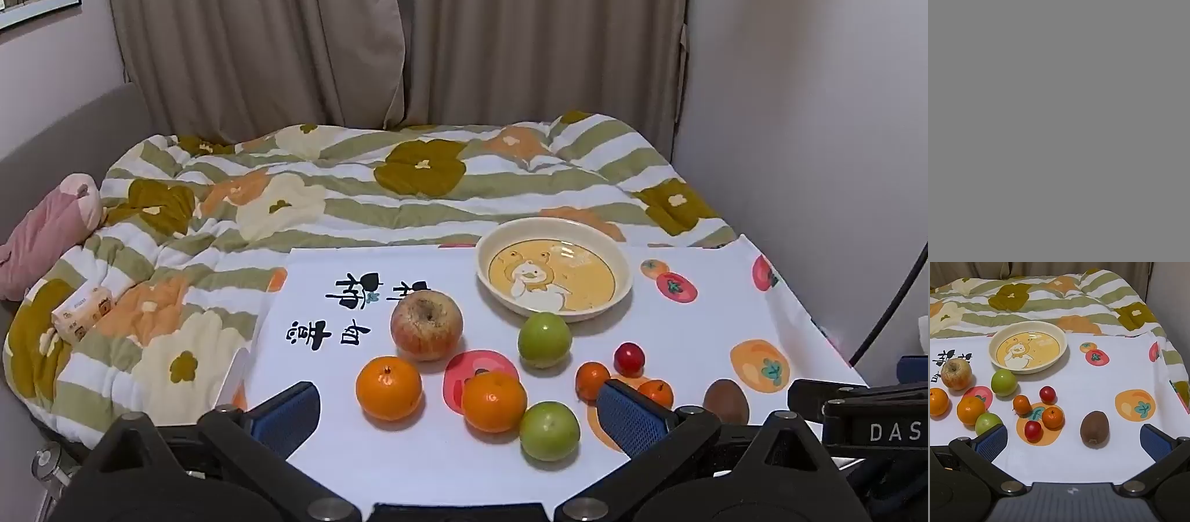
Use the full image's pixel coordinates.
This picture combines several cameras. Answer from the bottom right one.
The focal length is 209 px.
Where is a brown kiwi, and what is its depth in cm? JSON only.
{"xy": [1095, 430], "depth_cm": 33.6}
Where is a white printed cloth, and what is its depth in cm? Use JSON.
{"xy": [1097, 389], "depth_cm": 44.3}
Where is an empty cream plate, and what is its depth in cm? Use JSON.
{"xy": [1028, 325], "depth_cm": 56.3}
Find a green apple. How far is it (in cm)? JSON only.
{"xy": [1004, 382], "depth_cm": 39.4}
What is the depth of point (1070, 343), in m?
0.55
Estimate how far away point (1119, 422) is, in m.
0.39
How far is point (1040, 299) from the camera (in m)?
1.01
